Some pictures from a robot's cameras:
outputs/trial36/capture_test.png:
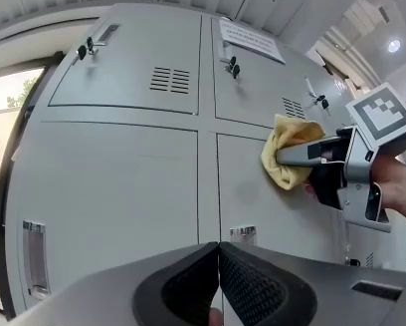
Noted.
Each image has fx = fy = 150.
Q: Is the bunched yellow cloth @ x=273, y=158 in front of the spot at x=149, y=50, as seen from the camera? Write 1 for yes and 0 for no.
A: 1
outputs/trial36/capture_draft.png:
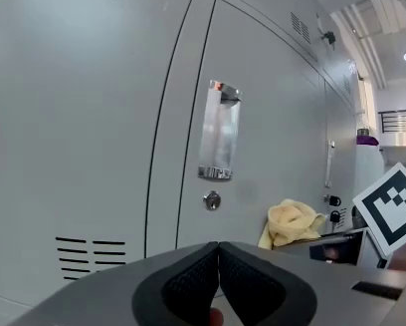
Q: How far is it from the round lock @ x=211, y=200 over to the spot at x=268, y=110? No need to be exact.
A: 141mm.
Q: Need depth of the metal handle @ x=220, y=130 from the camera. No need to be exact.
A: 159mm.
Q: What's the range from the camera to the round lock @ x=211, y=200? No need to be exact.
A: 157mm.
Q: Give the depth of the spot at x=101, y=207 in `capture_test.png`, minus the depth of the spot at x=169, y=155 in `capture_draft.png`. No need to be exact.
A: 27mm.
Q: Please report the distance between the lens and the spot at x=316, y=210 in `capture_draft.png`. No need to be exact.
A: 252mm.
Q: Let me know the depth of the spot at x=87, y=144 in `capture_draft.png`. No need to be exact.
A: 110mm.
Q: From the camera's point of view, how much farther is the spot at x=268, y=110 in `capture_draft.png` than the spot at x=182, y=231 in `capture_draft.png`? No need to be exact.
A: 43mm.
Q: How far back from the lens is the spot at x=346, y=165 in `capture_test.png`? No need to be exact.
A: 116mm.
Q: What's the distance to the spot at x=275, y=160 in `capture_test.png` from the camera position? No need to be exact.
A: 222mm.
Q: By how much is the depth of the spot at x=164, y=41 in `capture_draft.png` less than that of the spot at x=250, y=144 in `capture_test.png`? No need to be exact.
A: 120mm.
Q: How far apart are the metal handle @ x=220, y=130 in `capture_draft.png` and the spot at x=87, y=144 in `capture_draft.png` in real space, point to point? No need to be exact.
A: 127mm.
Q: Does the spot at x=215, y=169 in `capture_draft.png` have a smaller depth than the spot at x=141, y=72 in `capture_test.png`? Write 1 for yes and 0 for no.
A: 1
